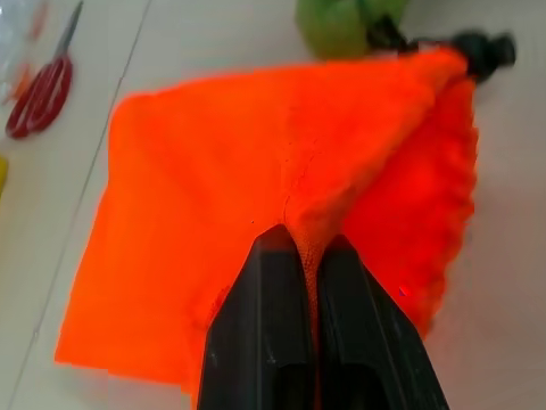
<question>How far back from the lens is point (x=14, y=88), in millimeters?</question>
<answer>roughly 451 millimeters</answer>
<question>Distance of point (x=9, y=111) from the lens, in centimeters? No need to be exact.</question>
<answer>roughly 45 centimeters</answer>
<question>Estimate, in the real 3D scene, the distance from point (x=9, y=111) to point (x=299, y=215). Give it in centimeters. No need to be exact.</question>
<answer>roughly 47 centimeters</answer>
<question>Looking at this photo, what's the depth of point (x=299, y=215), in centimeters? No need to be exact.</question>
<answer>roughly 8 centimeters</answer>
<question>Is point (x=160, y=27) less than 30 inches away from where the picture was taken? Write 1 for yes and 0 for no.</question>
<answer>1</answer>
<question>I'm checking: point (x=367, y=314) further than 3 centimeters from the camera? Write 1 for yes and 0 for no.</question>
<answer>1</answer>
